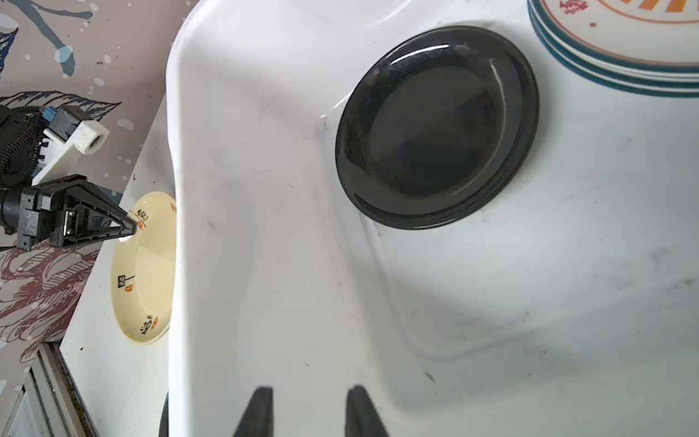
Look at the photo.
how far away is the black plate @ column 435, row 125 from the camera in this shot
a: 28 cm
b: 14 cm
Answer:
a
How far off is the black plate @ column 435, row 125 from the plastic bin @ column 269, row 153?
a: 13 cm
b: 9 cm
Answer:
a
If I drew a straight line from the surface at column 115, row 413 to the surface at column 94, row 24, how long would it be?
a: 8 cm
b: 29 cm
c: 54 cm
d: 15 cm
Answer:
c
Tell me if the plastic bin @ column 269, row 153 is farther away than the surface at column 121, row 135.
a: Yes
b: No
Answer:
b
